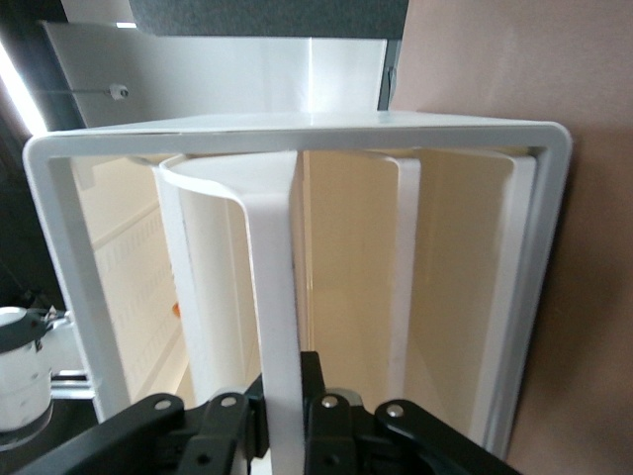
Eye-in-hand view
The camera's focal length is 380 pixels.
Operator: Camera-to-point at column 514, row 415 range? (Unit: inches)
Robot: 10.8 in
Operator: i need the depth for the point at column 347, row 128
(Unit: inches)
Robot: 7.8 in
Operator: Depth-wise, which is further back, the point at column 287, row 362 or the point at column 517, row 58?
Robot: the point at column 517, row 58
